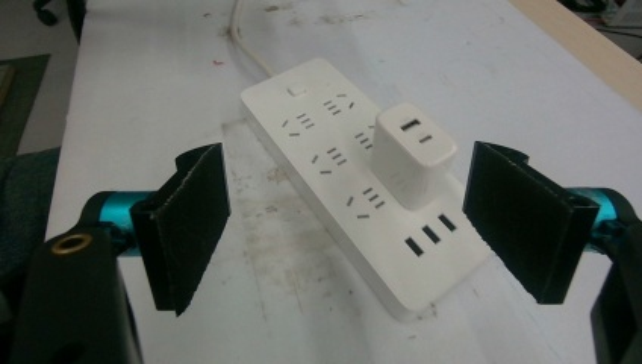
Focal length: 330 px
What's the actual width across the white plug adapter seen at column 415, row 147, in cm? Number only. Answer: 5.2
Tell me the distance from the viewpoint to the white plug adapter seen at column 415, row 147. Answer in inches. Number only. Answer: 7.1
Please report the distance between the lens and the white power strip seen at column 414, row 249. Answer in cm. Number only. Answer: 19.7
